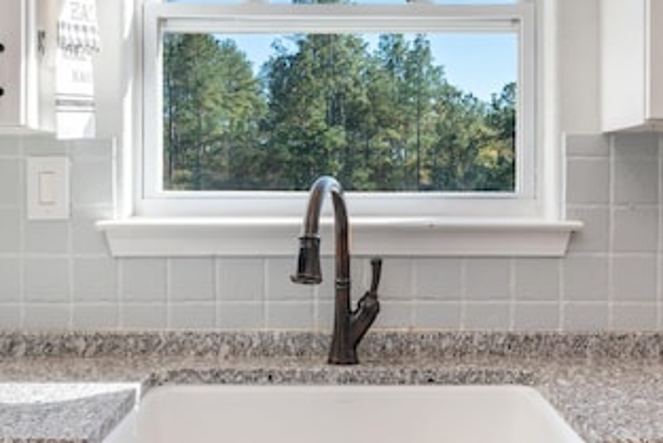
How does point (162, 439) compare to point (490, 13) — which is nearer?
point (162, 439)

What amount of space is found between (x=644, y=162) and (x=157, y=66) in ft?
3.41

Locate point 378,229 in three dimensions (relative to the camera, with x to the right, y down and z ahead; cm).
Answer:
(9, 2, 176)

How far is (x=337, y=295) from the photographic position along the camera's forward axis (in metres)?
1.61

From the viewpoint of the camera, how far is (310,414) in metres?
1.60

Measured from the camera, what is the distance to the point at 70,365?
166 cm

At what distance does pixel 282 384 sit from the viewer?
63.7 inches

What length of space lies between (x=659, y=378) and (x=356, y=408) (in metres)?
0.54

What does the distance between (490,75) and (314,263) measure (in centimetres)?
69

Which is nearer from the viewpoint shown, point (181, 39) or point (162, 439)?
point (162, 439)

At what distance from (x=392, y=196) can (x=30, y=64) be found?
2.56 ft

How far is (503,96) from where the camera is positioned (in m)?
1.90

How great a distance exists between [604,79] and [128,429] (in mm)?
1124

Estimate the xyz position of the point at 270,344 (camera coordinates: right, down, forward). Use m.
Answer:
(-0.12, 0.25, 1.77)

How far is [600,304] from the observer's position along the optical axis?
178cm

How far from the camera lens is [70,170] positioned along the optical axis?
70.0 inches

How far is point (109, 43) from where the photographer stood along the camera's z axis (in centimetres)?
179

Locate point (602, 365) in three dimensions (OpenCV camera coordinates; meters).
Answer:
(0.53, 0.28, 1.68)

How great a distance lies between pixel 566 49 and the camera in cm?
178

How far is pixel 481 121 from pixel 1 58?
983mm

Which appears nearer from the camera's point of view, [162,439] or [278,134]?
[162,439]
